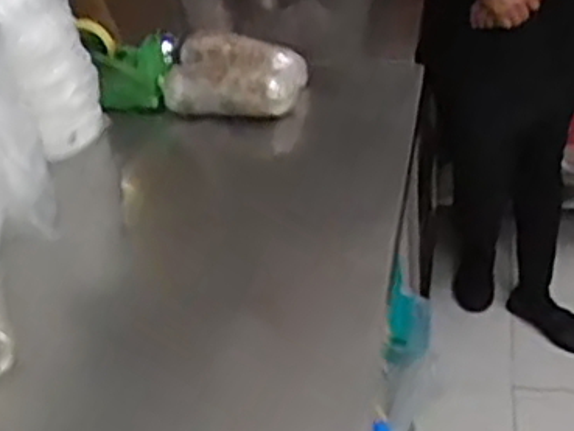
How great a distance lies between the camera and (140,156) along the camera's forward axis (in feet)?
4.328

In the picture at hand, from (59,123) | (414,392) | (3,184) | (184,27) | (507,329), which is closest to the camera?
(3,184)

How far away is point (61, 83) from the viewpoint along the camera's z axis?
118.9 cm

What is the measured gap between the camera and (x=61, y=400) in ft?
4.535

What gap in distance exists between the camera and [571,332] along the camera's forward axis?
2120 millimetres

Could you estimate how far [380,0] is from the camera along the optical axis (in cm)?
133.1

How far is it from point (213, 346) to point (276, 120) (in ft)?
1.135

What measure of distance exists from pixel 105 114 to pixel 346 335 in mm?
469

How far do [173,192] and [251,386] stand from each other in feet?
1.045

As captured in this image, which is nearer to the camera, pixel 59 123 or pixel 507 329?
pixel 59 123

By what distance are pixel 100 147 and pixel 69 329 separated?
27.5 centimetres

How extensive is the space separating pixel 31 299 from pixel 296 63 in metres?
0.500

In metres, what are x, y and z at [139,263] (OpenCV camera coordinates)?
(-0.209, 0.068, 1.319)

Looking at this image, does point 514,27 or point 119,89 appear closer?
point 119,89

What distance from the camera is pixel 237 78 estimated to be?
125.1cm

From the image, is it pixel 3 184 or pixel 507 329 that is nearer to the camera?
pixel 3 184

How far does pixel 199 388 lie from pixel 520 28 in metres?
0.869

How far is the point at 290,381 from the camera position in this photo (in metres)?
1.396

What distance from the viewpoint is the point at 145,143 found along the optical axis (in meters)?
1.322

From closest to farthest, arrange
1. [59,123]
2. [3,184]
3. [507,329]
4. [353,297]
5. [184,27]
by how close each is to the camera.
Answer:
[3,184]
[59,123]
[353,297]
[184,27]
[507,329]

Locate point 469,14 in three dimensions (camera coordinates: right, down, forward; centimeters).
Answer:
(32.3, -35.7, 164.5)

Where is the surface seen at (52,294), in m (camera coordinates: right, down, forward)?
(-0.331, 0.112, 1.318)

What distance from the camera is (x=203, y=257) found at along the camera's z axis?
1339mm
